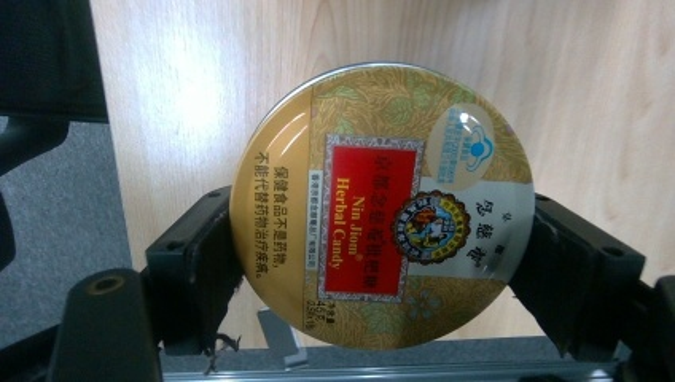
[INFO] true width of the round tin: 0.065m.
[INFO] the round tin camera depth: 0.073m.
